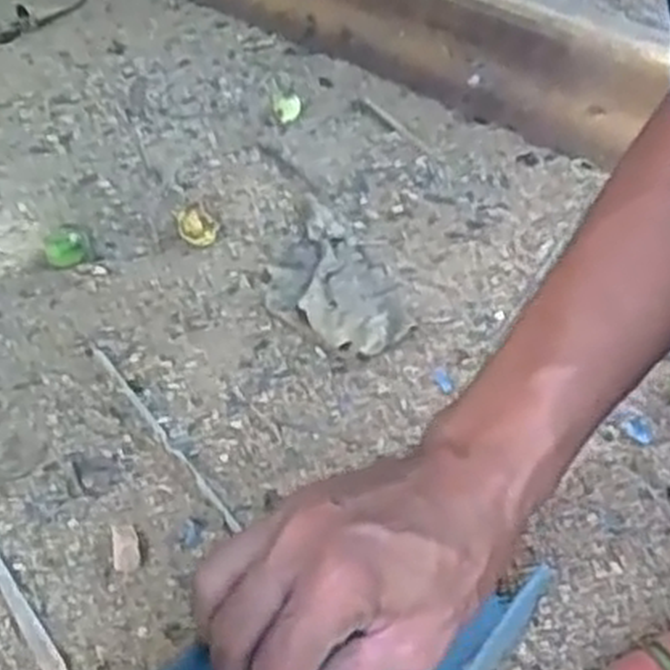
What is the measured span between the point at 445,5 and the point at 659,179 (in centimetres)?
49.4

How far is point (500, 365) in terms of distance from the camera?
400 millimetres

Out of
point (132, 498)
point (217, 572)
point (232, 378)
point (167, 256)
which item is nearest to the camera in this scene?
point (217, 572)

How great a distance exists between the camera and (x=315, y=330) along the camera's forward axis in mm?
605

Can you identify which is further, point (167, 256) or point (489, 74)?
point (489, 74)

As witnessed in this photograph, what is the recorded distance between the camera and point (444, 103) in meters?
0.825

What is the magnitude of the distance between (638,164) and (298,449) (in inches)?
9.20

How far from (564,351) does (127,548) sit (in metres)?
0.233

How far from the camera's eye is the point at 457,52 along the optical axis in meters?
0.832

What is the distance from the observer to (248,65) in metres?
0.865

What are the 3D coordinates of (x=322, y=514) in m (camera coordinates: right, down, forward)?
(-0.005, 0.066, 0.365)

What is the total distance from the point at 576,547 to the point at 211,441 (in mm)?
199

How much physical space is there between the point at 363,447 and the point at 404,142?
319 millimetres

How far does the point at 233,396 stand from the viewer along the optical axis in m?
0.571

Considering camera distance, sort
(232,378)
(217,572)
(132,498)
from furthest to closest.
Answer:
(232,378) → (132,498) → (217,572)

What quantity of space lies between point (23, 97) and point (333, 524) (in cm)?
58.5

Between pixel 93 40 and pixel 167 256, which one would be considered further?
pixel 93 40

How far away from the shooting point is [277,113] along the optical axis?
796 millimetres

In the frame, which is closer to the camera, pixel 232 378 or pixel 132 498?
pixel 132 498

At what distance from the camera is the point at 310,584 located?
0.346m

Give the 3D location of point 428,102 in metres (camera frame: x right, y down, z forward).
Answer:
(0.075, -0.188, 0.826)

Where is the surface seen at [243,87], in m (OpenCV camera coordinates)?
(-0.076, -0.203, 0.832)

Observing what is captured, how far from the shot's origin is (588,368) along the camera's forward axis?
391mm
